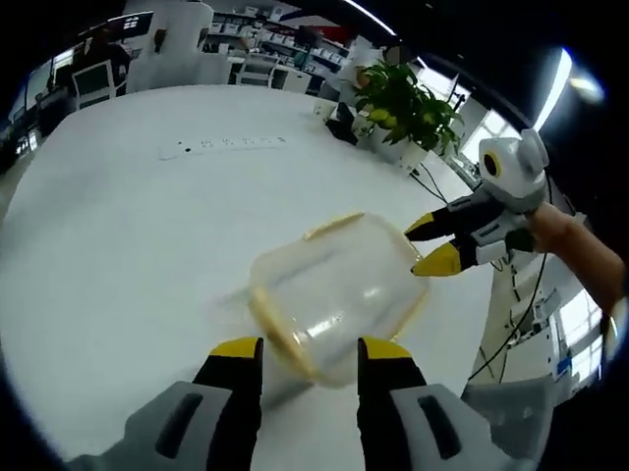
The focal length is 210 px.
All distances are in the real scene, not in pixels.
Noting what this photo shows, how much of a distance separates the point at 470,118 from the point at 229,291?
616.5 centimetres

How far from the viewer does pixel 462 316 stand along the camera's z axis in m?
0.30

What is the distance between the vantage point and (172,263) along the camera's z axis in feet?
0.58

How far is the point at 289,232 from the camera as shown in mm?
261

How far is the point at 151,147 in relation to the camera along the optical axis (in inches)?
10.25

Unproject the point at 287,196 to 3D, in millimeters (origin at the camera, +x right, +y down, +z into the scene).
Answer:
(-36, -68, 303)

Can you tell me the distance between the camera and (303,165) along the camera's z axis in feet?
1.25

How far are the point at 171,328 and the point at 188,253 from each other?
8.1cm

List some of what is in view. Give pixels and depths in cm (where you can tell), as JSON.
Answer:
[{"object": "bench", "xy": [118, 226]}, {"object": "yellow latch", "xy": [334, 225]}, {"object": "clear plastic food container", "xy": [334, 294]}, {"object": "potted plant", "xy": [408, 109], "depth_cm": 45.3}]

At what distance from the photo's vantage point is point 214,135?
0.34 m

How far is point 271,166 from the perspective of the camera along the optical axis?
1.117ft

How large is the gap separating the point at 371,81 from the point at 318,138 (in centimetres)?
26.9

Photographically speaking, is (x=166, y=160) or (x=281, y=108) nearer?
(x=166, y=160)

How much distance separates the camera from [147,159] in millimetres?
242

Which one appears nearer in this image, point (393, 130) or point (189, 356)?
point (189, 356)

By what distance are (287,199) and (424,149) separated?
1.606ft

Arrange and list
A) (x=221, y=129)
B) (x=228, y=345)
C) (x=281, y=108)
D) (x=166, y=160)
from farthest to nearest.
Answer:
1. (x=281, y=108)
2. (x=221, y=129)
3. (x=166, y=160)
4. (x=228, y=345)

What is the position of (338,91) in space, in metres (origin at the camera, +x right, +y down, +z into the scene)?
(0.184, -1.037, 1.149)
